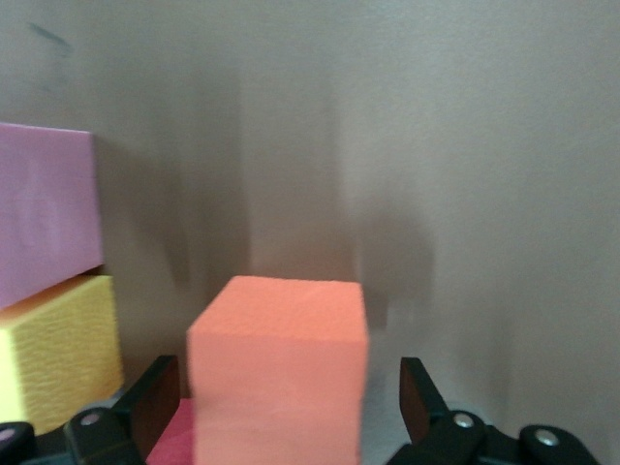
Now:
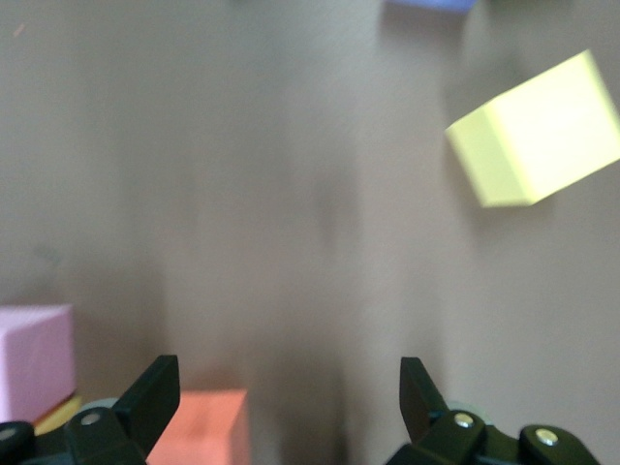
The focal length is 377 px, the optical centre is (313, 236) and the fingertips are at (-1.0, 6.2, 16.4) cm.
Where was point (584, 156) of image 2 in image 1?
out of view
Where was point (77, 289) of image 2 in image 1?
[99, 101]
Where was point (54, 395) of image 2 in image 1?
[68, 268]
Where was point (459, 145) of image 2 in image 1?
out of view
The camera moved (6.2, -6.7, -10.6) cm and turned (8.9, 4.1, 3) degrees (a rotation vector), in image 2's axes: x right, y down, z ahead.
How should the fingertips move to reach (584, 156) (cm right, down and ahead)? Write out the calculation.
Same point in image 1: out of view, so can't triangulate
Depth ≈ 20.8 cm
Right of the camera ≈ 15.2 cm
Down from the camera ≈ -4.5 cm
From the fingertips = (right, down, depth) - fingertips = (15.2, -4.5, 20.8) - (-1.0, 6.2, 16.4) = (16.2, -10.7, 4.4) cm
Would closing now pinch that exact spot? no
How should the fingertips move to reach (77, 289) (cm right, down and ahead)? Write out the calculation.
Same point in image 1: (99, 101)
Lens distortion: small
Corrected for the turn = (99, 101) rotated by (-8.9, -4.1, -3) degrees = (66, 172)
Disparity in y = 172 - 289 = -117 px
Pixels from centre = 172 - 236 = -64 px
Depth = (focal length · move down - pixels from centre · move ahead) / disparity = (377 · (-6.7) - (-64) · (-10.6)) / (-117) = (-2525.9 - 678.4) / (-117) = -3204.3 / (-117) = 27.4 cm
Right of the camera ≈ -17.4 cm
Down from the camera ≈ 3.9 cm
From the fingertips = (right, down, depth) - fingertips = (-17.4, 3.9, 27.4) - (-1.0, 6.2, 16.4) = (-16.4, -2.3, 11.0) cm
Would closing now pinch that exact spot? no
